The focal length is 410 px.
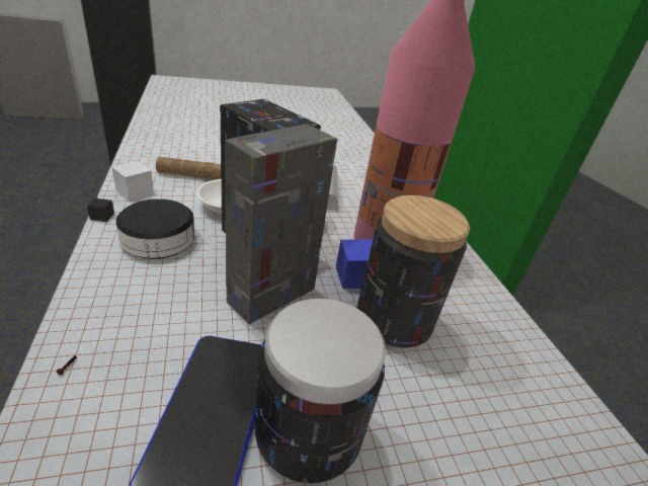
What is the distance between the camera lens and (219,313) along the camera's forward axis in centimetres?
41.1

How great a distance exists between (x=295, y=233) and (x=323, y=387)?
17.9cm

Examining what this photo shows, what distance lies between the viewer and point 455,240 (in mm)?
334

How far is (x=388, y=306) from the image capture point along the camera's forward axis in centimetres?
37.4

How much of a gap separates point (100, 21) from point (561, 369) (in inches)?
77.07

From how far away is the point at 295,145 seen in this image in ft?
1.09

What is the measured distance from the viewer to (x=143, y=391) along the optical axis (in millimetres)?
331

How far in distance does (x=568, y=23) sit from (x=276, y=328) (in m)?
1.51

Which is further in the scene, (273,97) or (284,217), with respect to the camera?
(273,97)

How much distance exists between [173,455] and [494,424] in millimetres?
257

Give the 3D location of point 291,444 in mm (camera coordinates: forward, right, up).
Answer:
(261, -21, -129)

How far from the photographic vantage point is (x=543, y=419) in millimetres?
358

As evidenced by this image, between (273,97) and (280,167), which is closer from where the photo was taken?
(280,167)

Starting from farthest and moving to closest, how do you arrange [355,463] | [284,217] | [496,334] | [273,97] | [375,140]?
[273,97], [375,140], [496,334], [284,217], [355,463]

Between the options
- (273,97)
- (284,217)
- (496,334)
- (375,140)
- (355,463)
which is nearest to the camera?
(355,463)

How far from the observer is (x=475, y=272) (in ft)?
1.72

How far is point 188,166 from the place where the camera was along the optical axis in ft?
2.03

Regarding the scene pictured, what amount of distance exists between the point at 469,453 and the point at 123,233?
39.9cm

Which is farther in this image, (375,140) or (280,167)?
(375,140)

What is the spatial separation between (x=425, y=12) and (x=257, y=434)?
1.324ft

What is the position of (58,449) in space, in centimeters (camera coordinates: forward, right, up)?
(28.6, -18.6, -14.4)

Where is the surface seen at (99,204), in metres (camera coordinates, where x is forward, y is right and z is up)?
(0.506, -0.277, 0.048)

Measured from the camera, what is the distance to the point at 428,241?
330 millimetres
